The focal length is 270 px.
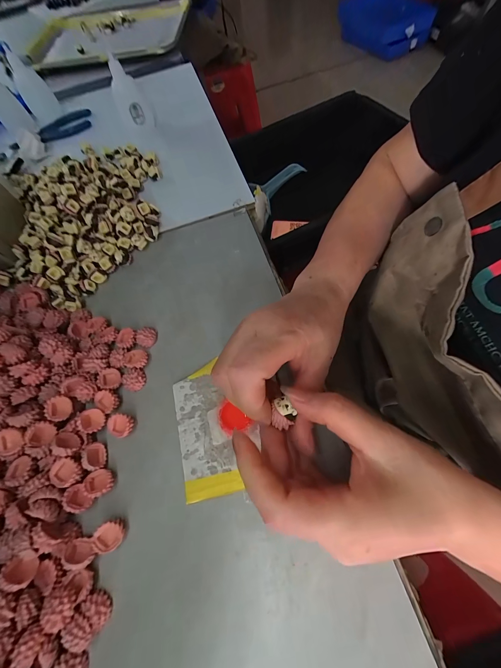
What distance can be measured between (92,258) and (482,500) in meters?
0.377

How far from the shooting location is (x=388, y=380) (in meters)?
0.328

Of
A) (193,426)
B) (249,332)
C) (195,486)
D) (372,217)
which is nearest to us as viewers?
(249,332)

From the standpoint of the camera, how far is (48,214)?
297mm

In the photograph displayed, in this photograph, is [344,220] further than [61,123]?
No

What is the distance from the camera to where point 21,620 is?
16.5cm

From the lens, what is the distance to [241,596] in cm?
17.6

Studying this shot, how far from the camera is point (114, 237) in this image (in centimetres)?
30.7

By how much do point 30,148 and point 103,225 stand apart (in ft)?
0.803

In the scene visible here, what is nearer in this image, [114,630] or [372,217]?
[114,630]

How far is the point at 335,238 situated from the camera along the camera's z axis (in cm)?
26.2

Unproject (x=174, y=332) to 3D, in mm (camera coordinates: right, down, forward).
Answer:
(-74, -2, 262)

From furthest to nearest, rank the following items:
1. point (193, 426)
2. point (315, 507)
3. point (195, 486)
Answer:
point (193, 426) > point (195, 486) > point (315, 507)

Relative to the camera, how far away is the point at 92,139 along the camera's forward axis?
431mm

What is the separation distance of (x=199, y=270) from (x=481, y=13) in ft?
8.414

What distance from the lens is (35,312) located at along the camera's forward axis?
25.5 cm

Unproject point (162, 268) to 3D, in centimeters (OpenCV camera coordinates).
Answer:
(-9.6, -7.1, 29.5)

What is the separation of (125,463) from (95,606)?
3.29 inches

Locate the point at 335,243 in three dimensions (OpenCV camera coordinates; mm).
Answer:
(80, -85, 254)

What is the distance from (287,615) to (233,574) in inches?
1.58

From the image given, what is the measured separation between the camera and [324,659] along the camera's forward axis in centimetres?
16.0

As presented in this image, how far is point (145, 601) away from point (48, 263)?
0.308 meters

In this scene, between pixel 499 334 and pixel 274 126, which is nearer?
pixel 499 334
